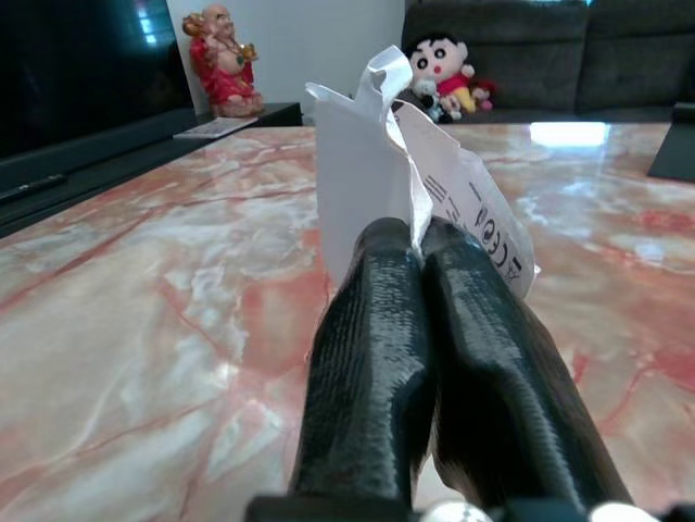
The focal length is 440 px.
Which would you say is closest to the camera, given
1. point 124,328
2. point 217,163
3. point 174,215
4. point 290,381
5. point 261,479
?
point 261,479

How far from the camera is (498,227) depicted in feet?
0.42

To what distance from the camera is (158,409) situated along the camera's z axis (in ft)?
0.79

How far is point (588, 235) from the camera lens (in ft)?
1.21

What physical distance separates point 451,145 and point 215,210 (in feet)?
1.35

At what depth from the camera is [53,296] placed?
0.37 metres

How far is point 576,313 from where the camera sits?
0.28 meters

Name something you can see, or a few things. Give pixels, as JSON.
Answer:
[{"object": "crumpled white paper scrap", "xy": [375, 141]}]

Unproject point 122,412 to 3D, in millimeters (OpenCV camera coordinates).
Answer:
(-122, 84, 243)

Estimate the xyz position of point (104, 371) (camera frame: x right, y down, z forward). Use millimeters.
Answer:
(-149, 69, 275)

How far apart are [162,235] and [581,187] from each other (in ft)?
1.43

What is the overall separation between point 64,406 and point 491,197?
25.7cm

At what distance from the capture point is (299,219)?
453mm

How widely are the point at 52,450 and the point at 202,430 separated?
0.08 m

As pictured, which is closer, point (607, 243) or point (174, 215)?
point (607, 243)

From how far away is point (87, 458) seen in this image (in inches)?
8.65

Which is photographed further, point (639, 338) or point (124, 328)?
point (124, 328)

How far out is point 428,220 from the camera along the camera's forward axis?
0.09m
